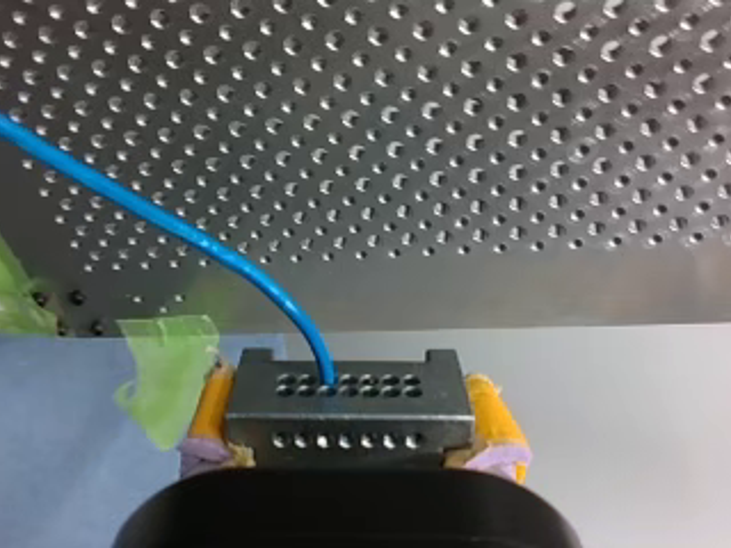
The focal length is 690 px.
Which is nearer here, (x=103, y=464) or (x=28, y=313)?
(x=28, y=313)

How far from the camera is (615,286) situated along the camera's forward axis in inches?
15.74

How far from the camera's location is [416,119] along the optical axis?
340mm

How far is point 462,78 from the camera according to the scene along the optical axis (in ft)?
1.061

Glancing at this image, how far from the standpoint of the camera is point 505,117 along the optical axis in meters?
0.334

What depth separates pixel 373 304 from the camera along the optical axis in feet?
1.423

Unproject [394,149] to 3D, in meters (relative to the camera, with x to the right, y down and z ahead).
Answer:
(0.015, -0.064, 0.358)

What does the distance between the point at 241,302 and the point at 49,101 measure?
16.4cm

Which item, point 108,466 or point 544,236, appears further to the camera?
point 108,466

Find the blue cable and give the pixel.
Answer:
(138,206)

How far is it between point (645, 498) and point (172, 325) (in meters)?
0.440

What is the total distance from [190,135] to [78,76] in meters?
0.061

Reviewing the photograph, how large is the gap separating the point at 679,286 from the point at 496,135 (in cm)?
14.4

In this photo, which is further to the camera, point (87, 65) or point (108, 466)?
point (108, 466)

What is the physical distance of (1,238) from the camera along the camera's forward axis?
0.434 m

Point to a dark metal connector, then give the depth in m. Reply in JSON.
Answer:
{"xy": [350, 425], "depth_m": 0.115}

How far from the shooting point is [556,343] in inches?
18.29

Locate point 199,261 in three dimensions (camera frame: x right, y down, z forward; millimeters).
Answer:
(-103, -8, 426)

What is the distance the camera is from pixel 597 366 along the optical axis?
19.07 inches
